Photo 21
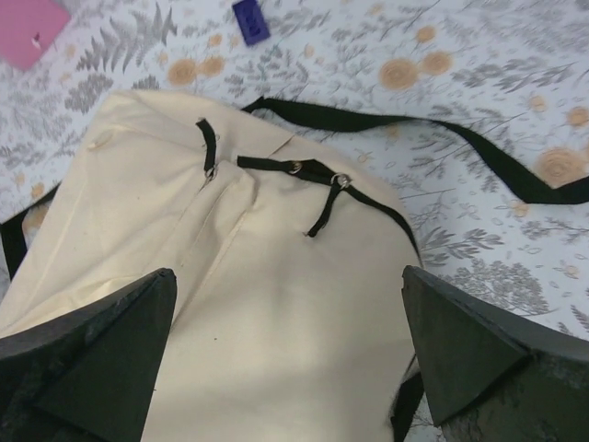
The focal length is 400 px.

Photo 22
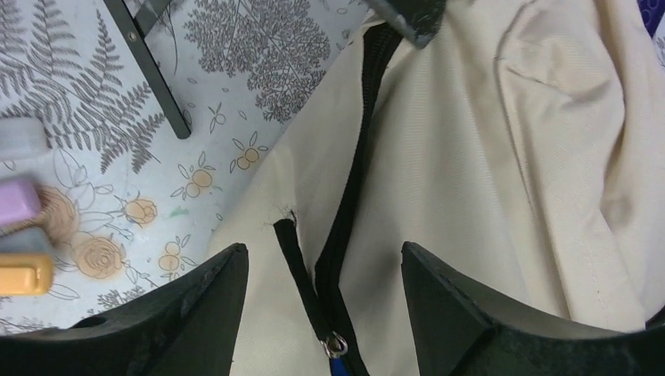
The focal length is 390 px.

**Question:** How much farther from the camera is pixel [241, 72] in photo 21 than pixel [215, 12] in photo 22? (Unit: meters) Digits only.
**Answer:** 0.225

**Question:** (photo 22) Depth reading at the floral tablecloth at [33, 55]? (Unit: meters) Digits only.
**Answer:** 0.223

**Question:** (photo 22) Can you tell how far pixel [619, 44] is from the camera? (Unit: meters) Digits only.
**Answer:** 0.223

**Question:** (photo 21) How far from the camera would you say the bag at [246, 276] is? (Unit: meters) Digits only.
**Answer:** 0.311

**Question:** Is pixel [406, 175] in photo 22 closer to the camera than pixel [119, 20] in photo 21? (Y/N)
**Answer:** Y

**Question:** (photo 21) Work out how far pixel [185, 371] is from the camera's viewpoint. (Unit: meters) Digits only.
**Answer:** 0.298

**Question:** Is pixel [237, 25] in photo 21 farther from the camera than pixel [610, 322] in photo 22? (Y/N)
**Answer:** Y

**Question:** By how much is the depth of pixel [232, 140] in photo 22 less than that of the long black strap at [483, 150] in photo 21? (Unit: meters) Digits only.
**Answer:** 0.119

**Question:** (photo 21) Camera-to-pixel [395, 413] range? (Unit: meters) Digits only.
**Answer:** 0.308

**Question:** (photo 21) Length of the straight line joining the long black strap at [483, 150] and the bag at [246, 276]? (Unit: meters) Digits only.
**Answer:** 0.254

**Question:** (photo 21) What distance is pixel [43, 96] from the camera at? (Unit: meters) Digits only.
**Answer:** 0.545

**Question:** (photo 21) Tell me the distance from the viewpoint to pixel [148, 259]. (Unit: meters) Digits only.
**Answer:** 0.300

